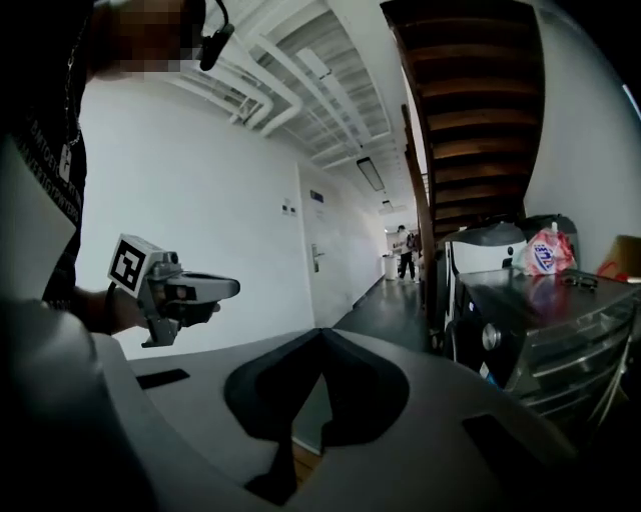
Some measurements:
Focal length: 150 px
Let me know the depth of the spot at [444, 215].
1.564 meters
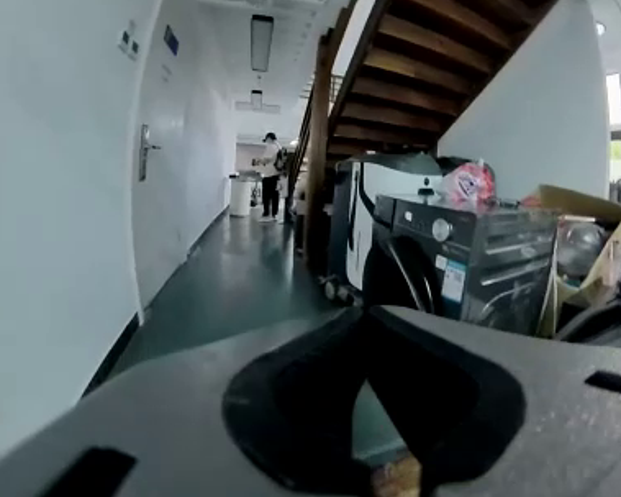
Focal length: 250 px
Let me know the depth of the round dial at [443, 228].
0.642 meters
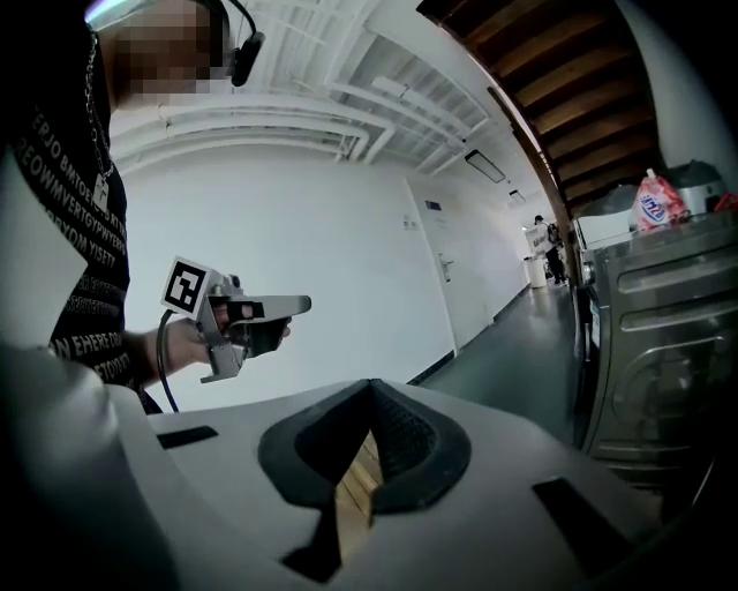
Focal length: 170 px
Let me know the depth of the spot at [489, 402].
0.967 meters
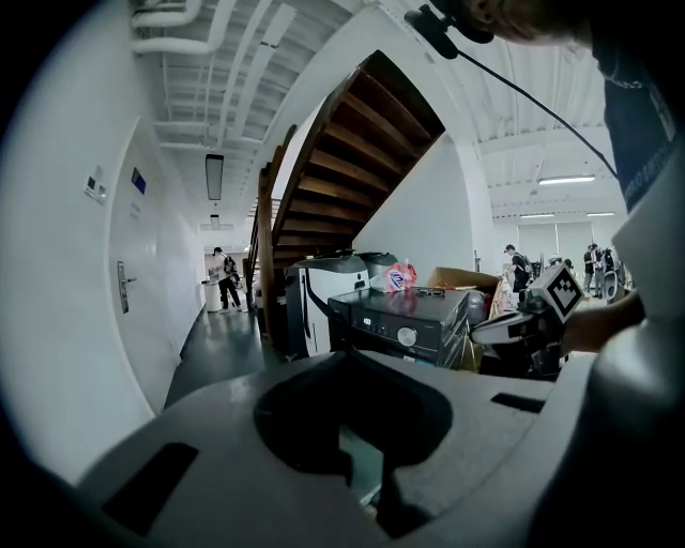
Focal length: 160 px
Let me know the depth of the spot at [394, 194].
1.962 meters
